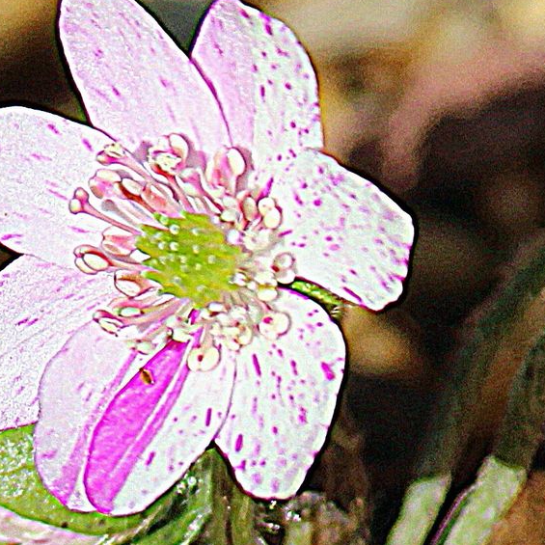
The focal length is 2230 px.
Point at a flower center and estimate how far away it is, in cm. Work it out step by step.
Location: (184, 248)
Endpoints: (120, 146), (244, 345)
Apparent span = sqrt((244 - 120)^2 + (345 - 146)^2) = 234 px
Physical span: about 1.1 cm
Depth = focal length * physical span / apparent span = 2230 * 1.1 / 234 = 10.5 cm
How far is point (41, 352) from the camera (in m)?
0.105
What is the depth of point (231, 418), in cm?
10.1
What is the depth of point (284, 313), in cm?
10.3
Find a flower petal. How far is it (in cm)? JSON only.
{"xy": [284, 401], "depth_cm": 10.0}
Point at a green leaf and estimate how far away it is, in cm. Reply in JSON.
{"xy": [28, 491], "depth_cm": 10.6}
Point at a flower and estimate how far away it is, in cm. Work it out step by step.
Location: (163, 256)
Endpoints: (126, 510), (214, 1)
Apparent span = sqrt((214 - 126)^2 + (510 - 1)^2) = 517 px
Physical span: about 2.4 cm
Depth = focal length * physical span / apparent span = 2230 * 2.4 / 517 = 10.4 cm
